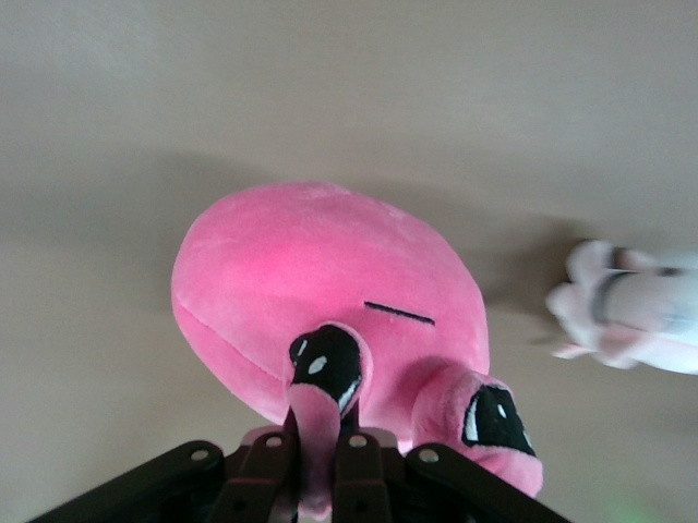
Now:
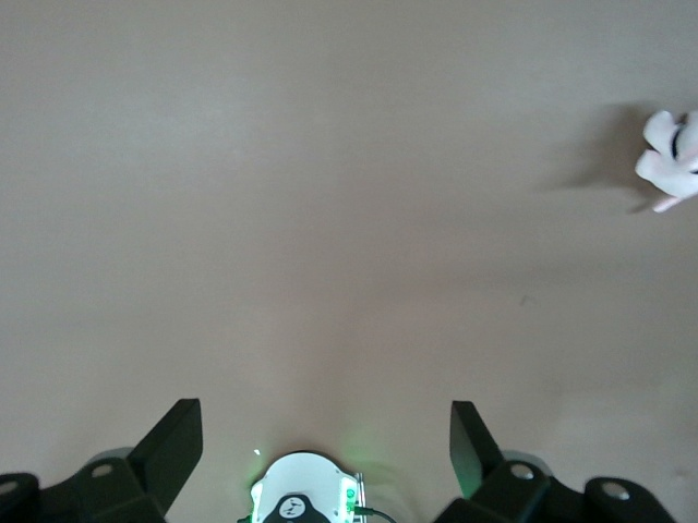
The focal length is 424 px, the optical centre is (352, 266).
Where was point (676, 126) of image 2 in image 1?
[611, 271]
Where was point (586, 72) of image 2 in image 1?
[527, 167]
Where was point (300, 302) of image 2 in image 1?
[79, 373]
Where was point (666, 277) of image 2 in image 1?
[545, 415]
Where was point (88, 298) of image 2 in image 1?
out of view
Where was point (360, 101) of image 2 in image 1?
[205, 122]
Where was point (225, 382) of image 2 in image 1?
out of view
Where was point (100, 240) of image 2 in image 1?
out of view
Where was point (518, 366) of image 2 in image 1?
hidden
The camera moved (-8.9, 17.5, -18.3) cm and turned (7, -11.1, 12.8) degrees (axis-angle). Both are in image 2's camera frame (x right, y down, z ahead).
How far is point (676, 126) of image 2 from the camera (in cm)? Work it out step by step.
Same point in image 1: (611, 271)
Lens distortion: small
Corrected for the turn = (611, 271) rotated by (-7, 11.1, -12.8) degrees = (740, 251)
Shift in y = 251 - 126 = 125 px
Pixels from centre = 251 - 266 = -15 px
Depth = (focal length · move down - pixels from centre · move ahead) / shift = (424 · 17.5 - (-15) · (-18.3)) / 125 = (7420 - 274.5) / 125 = 7145.5 / 125 = 57.2 cm
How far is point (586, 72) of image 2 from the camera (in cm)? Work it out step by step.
Same point in image 1: (527, 167)
Lens distortion: small
Corrected for the turn = (527, 167) rotated by (-7, 11.1, -12.8) degrees = (602, 165)
Shift in y = 165 - 72 = 93 px
Pixels from centre = 165 - 266 = -101 px
Depth = (focal length · move down - pixels from centre · move ahead) / shift = (424 · 17.5 - (-101) · (-18.3)) / 93 = (7420 - 1848.3) / 93 = 5571.7 / 93 = 59.9 cm
